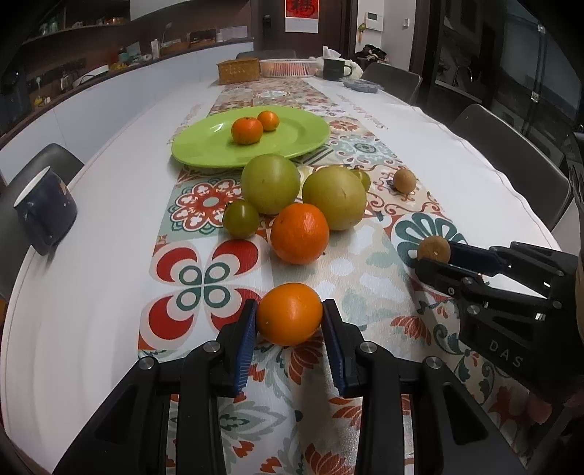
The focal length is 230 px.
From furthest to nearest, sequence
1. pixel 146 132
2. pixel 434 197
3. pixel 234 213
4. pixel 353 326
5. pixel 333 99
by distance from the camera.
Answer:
pixel 333 99, pixel 146 132, pixel 434 197, pixel 234 213, pixel 353 326

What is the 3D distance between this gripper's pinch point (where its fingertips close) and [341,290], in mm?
39

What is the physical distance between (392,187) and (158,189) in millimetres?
266

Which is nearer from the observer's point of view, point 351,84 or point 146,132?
point 146,132

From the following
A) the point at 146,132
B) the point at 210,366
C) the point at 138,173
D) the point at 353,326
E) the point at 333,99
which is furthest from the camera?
the point at 333,99

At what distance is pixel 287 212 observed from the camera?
141 mm

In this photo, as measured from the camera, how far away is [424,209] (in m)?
0.200

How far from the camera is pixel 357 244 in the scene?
0.171 m

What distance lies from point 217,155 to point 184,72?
1.820 metres

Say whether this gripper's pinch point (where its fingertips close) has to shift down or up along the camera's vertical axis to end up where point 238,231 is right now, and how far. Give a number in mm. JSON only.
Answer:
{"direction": "up", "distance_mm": 47}

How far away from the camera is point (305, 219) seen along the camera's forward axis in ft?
0.449

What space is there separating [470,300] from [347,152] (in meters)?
0.237

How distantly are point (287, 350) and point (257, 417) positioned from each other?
44mm

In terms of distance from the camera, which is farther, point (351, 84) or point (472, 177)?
point (351, 84)

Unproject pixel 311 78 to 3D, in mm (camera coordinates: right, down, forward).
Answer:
(91, -687, 715)

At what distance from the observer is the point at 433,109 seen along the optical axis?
4.650ft

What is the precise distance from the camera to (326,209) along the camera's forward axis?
15.2 centimetres

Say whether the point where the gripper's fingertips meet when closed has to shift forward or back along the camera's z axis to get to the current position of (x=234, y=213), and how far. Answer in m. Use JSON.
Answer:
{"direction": "forward", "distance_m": 0.029}

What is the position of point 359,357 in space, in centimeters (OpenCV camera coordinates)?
(2.5, 4.0, 7.2)

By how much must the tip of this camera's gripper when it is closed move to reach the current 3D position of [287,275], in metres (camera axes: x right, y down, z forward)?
(-0.001, -0.016, 0.023)

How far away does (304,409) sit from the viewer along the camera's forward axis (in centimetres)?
9.9

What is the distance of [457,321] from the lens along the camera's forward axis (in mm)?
126

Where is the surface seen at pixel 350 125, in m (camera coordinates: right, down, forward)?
(0.106, -0.211, 0.337)

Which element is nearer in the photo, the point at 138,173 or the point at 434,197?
the point at 434,197

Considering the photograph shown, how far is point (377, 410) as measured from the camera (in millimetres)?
46

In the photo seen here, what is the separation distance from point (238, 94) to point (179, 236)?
545mm

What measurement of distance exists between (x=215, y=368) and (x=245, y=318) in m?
0.031
